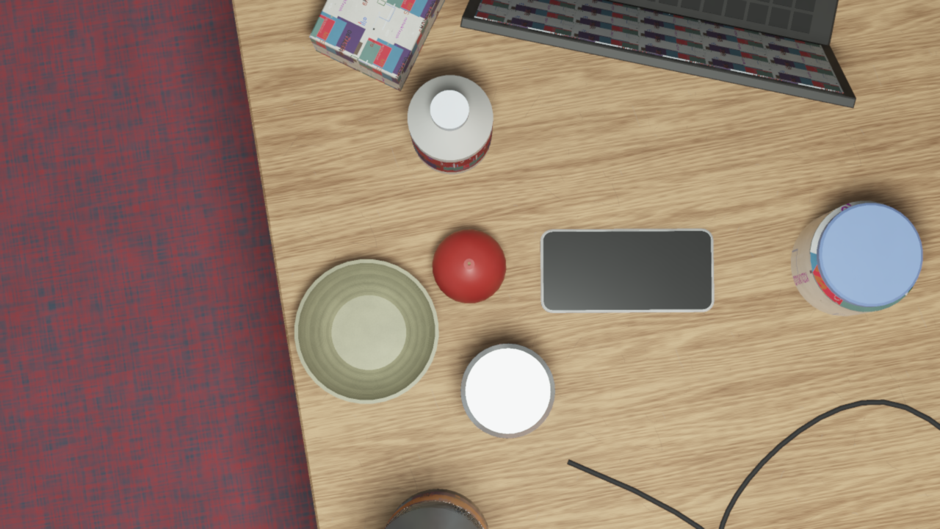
The distance of the bottle @ x=450, y=124 from the bowl @ x=366, y=331 is about 0.7ft.
The jar @ x=857, y=258 appears at a camera distance of 4.5ft.
distance from pixel x=818, y=154 to pixel x=577, y=47 is roughly 0.9ft
The estimated depth of the can @ x=507, y=391 from the camera is 4.5ft.
The distance of the jar @ x=857, y=258 from pixel x=391, y=236 is about 1.3ft.
In the comparison between pixel x=271, y=274 and the bottle @ x=450, y=124, the closer to the camera is the bottle @ x=450, y=124.
Relative to the camera, pixel x=670, y=274 sits at a depth of 4.9ft.
